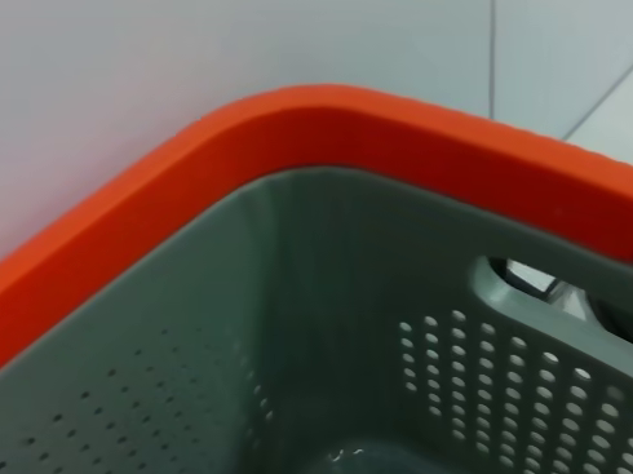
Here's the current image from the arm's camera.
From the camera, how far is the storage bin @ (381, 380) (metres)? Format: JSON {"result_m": 0.312}
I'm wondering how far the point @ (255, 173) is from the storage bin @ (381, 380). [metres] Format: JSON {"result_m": 0.117}
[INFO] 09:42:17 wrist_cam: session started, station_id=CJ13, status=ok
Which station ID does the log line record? CJ13
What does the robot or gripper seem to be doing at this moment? It seems to be held over a basket, perhaps to put something in or take something out.
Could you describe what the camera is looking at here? The camera is looking down into a dark grey-green basket with a thick, bright orange-red rim. Its sides have rows of small round holes, and one side has an elongated handle opening. Behind it is a pale, whitish surface with thin dark lines on the right.
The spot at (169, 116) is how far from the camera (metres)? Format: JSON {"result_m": 0.231}
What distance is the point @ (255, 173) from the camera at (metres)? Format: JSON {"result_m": 0.235}
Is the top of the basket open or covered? Open, with no cover visible
